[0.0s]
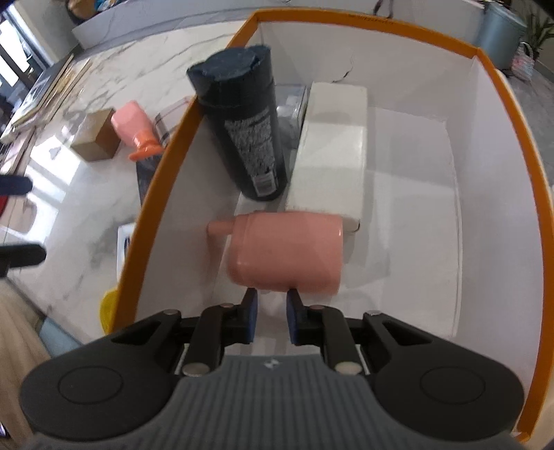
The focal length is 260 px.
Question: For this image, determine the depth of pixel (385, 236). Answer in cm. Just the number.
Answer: 20.6

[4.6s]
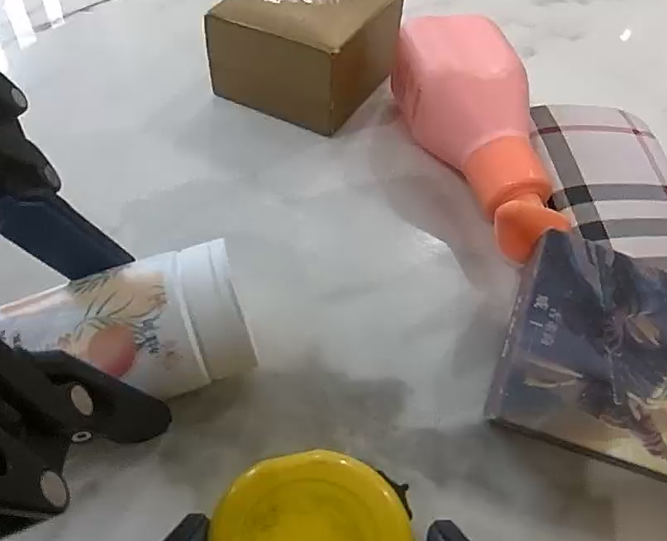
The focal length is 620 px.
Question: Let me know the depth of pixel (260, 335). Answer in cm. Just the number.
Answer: 19.3

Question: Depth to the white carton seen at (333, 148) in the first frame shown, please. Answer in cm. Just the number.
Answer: 20.5

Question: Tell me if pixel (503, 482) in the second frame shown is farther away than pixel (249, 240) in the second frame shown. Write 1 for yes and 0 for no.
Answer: 0

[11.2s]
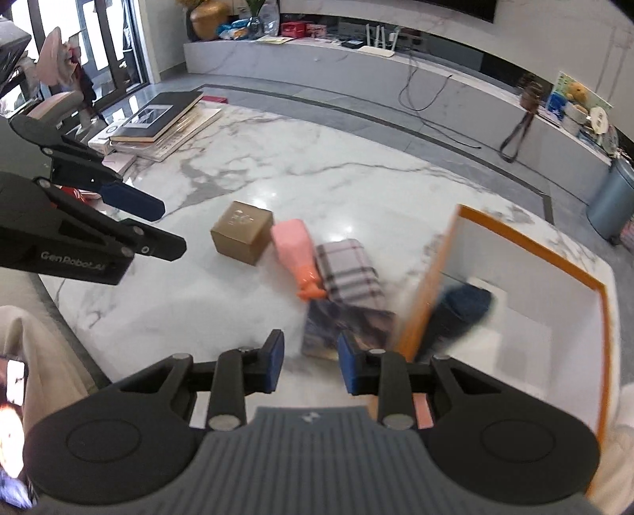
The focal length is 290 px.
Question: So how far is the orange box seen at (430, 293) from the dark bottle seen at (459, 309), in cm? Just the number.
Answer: 3.5

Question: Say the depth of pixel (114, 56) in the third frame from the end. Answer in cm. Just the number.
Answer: 41.7

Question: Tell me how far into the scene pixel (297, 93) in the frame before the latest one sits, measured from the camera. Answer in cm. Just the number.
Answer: 23.4

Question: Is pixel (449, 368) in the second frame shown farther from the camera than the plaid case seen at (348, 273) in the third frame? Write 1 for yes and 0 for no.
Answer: 0

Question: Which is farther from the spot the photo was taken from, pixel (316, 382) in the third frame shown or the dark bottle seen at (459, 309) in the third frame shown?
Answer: pixel (316, 382) in the third frame shown

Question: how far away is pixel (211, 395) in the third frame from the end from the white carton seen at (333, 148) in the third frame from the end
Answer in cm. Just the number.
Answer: 20.1

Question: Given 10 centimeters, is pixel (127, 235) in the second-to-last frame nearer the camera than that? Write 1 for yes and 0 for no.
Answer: 0

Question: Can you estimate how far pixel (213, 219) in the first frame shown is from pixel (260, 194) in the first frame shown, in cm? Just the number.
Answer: 5.0

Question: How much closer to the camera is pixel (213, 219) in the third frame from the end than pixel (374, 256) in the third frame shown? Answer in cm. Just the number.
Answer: 20.0

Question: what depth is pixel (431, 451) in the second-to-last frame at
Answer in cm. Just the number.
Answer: 17.3

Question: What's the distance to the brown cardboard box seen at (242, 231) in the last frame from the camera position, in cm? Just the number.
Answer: 34.1

